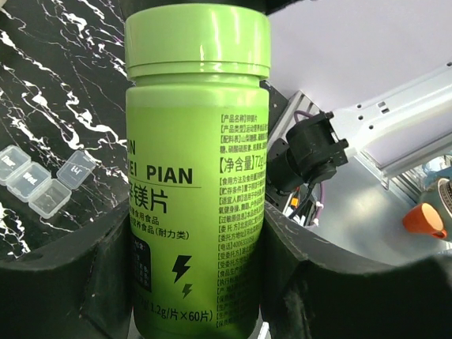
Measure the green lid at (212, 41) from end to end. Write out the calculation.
True size ≈ 4.3 cm
Edges: (126, 41), (269, 41)
Size in pixels = 269 - 126 = 143 px
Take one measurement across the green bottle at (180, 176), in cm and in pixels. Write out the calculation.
True size ≈ 4.4 cm
Edges: (129, 176), (265, 176)
Size in pixels = 265 - 129 = 136 px
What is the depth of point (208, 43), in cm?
8.1
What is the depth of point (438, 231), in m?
0.639
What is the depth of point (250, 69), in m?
0.089
